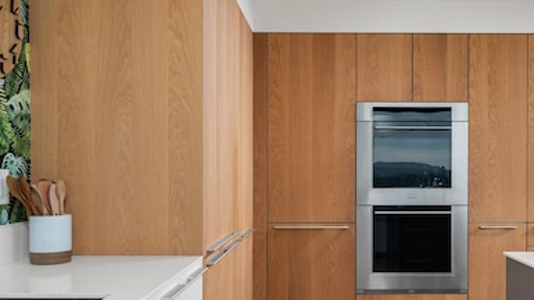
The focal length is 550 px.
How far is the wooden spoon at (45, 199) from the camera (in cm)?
200.2
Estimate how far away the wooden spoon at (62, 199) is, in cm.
205.3
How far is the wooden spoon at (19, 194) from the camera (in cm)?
193.9
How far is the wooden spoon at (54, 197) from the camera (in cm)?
199.9
